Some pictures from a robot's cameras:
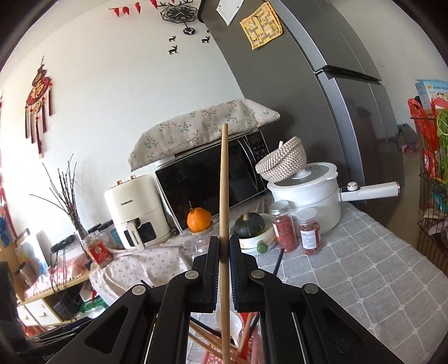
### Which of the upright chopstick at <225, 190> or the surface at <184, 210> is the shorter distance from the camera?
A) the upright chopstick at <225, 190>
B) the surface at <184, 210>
A)

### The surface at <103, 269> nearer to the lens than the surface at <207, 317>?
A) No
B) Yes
A)

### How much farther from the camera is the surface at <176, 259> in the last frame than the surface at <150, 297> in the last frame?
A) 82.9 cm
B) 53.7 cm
B)

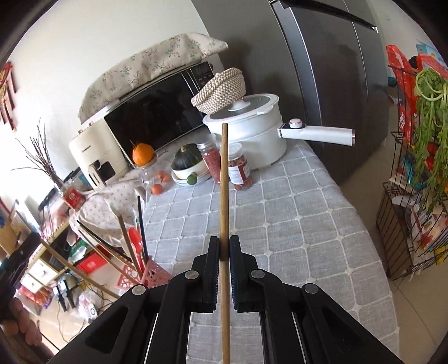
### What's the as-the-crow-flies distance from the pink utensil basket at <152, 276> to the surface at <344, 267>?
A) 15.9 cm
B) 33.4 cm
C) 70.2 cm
B)

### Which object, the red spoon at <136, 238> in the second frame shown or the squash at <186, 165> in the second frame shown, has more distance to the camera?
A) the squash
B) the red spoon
A)

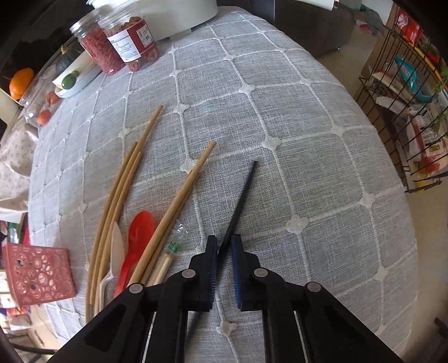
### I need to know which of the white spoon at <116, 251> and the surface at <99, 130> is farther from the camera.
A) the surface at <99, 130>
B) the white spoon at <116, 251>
A)

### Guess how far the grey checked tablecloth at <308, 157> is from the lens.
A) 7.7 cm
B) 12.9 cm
B)

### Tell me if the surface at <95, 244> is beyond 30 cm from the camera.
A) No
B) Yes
A)

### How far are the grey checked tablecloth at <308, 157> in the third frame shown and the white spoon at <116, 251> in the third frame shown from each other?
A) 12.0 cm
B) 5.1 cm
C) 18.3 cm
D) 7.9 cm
C)

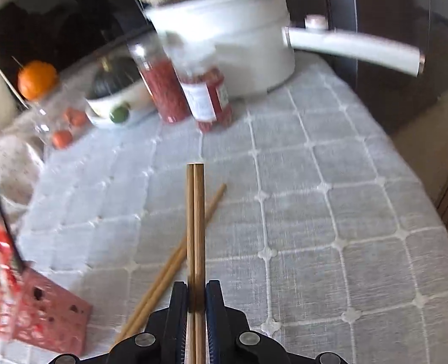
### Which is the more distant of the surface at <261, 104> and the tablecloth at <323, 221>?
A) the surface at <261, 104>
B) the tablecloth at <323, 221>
A)

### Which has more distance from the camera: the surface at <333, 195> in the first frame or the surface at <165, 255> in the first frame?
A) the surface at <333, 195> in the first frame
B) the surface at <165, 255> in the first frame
B)

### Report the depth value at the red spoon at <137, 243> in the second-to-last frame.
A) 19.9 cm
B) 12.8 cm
B)

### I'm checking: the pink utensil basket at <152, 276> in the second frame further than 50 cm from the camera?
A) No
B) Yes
A)

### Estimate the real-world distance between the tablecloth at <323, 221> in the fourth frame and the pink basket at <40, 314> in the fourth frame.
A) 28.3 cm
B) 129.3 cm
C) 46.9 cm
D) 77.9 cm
A)

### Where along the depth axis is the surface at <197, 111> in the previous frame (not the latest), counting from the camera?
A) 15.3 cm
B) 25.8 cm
A)

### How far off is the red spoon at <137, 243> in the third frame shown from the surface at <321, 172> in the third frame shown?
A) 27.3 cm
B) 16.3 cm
B)

